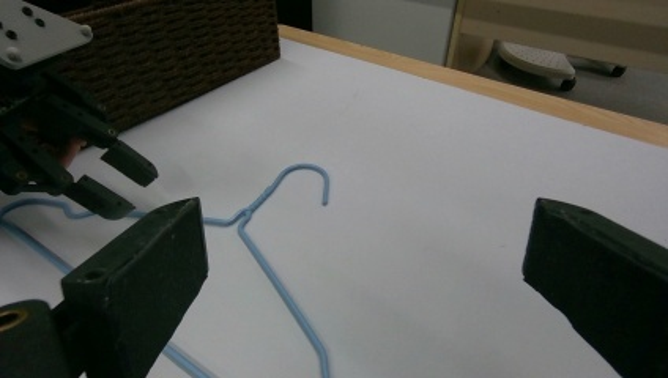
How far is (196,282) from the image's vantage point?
0.087 m

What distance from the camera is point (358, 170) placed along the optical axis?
12.90 inches

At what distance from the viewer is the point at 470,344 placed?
20.6 cm

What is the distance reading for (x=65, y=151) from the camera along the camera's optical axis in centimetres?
25.8

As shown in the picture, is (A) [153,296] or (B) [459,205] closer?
(A) [153,296]

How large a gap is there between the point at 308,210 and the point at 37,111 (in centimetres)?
20.8

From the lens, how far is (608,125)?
1.245ft

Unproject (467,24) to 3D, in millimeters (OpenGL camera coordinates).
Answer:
(519, 639, -1311)

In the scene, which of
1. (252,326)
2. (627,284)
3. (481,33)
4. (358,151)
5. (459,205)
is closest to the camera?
(627,284)

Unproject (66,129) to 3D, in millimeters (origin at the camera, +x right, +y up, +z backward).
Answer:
(-196, 44, -250)

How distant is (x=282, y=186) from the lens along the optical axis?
0.314m

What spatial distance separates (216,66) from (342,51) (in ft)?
0.688

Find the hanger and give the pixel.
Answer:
(263, 263)

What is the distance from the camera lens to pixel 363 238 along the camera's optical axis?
268mm

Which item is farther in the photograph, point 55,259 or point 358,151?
point 358,151

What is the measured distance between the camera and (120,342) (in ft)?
0.197

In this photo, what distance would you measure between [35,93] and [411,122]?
0.332 meters

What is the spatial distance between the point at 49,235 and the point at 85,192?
3.04 inches
